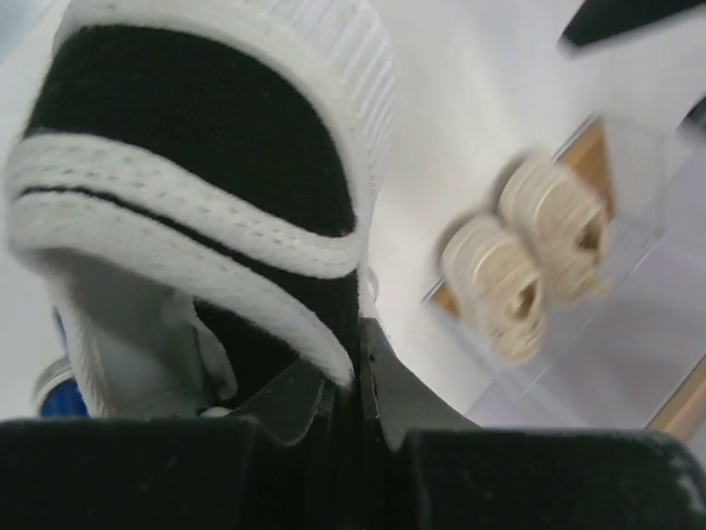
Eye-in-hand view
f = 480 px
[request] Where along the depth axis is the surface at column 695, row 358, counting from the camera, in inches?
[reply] 24.2 in.
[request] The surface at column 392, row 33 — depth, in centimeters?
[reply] 35.7 cm.
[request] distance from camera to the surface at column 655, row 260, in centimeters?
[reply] 69.9 cm.
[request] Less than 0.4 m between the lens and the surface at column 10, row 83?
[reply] Yes.
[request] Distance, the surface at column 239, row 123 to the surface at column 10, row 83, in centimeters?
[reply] 23.9 cm.
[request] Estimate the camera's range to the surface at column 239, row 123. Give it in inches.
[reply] 3.4 in.
